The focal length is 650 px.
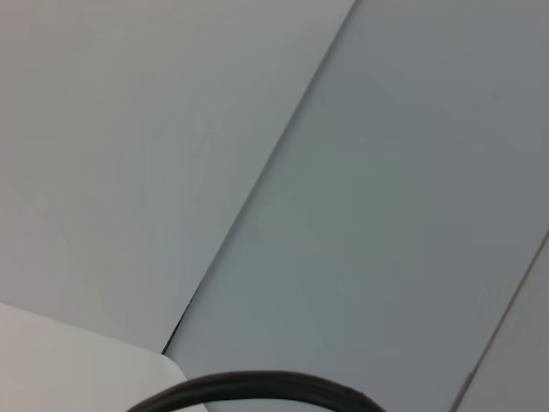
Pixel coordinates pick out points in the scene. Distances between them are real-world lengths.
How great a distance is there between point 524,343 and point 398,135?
249 mm

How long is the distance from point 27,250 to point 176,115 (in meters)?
0.219

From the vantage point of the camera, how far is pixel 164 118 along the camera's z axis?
734 millimetres

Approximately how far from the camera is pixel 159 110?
2.388 feet

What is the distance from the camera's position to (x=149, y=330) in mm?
812

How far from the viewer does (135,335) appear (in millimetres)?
805

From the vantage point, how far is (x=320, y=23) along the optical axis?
780 mm

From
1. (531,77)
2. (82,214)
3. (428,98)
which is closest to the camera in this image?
(531,77)

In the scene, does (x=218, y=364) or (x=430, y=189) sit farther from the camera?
(x=218, y=364)

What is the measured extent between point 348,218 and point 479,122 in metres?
0.162

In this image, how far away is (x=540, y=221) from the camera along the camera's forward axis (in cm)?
52.0

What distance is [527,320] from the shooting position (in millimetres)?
500

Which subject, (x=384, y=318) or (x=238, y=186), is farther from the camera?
(x=238, y=186)

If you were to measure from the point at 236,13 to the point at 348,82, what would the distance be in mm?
149

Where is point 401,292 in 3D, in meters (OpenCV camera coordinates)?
(0.115, 0.079, 0.595)

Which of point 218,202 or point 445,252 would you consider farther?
point 218,202

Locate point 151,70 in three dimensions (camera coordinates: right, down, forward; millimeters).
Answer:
(-134, -148, 709)

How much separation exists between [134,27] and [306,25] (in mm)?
207

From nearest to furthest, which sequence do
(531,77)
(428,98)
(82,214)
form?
(531,77), (428,98), (82,214)

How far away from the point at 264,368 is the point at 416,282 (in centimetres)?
20.3

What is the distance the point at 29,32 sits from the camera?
0.644 m

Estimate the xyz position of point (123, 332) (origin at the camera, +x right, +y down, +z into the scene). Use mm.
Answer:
(-183, 153, 795)

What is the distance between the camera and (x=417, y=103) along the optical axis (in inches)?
25.93
